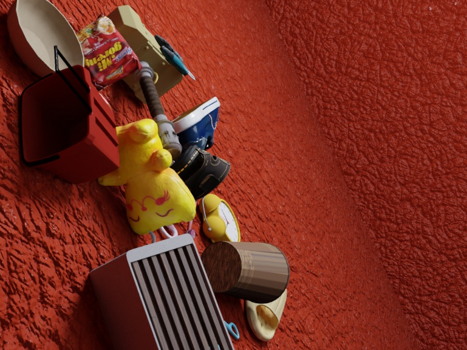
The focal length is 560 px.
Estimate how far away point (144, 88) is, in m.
0.996
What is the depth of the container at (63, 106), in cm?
79.6
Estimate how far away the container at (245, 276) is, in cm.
114.1
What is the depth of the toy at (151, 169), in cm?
93.0
